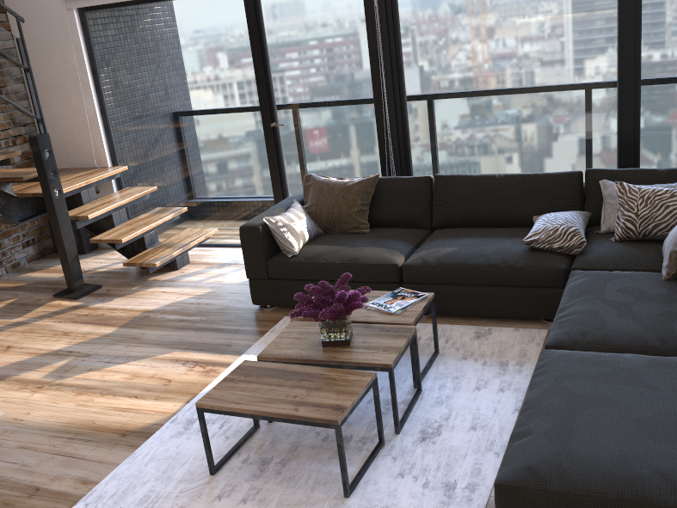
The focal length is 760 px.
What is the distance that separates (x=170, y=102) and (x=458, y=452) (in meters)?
4.17

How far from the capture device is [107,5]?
6175 millimetres

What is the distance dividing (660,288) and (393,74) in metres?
2.60

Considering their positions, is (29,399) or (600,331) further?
(29,399)

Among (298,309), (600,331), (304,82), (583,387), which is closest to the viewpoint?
(583,387)

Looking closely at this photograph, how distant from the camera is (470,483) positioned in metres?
2.95

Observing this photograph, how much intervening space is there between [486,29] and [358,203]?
145 cm

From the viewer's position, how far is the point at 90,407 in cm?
398

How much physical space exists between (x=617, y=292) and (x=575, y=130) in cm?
184

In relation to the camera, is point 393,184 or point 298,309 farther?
point 393,184

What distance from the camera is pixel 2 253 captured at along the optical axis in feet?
21.3

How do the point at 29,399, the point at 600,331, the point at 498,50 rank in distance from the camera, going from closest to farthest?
the point at 600,331, the point at 29,399, the point at 498,50

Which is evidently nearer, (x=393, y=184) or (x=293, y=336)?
(x=293, y=336)

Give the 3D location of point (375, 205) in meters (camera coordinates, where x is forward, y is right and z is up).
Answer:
(5.21, 0.25, 0.33)

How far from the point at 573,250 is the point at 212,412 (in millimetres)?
2279

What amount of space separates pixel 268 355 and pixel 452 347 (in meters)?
1.13

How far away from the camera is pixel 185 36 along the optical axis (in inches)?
237

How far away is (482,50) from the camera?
17.0 ft

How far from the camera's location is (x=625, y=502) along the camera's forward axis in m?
2.24

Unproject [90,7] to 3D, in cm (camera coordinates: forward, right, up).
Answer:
(624, -200, 199)

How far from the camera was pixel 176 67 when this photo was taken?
6.14 metres

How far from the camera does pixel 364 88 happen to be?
18.4 ft

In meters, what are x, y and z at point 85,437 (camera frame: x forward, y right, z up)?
(3.69, -1.22, -0.89)
